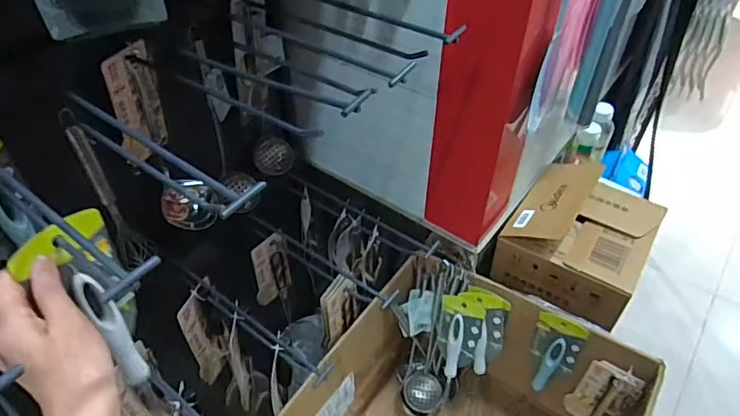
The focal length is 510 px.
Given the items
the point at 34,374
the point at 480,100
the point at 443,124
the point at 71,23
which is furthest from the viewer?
the point at 443,124

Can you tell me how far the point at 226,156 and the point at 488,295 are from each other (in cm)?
46.6

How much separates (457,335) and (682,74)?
90.2 cm

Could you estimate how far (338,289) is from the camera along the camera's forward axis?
2.439ft

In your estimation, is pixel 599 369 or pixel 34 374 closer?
pixel 34 374

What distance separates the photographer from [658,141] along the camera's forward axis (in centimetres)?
257.6

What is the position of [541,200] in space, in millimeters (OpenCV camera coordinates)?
(293, -13, 879)

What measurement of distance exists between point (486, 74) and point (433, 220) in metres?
0.298

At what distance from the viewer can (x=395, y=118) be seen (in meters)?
0.754

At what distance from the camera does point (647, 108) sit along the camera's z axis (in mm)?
1197

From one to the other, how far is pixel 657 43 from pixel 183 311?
41.61 inches

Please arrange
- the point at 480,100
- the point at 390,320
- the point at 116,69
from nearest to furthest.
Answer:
the point at 116,69 < the point at 480,100 < the point at 390,320

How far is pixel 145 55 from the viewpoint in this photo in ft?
1.917

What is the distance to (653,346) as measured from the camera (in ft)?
4.942

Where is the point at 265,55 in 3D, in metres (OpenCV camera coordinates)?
(-0.152, -0.221, 0.742)

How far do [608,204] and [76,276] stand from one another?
0.805 m

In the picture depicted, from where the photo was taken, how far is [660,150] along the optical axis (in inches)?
102.14

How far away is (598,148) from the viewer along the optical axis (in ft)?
3.347

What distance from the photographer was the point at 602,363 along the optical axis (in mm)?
746

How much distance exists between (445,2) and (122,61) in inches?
14.68

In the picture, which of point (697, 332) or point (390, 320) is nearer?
point (390, 320)

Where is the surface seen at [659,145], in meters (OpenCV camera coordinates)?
(1.463, -0.318, 2.595)

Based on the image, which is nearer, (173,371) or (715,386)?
(173,371)
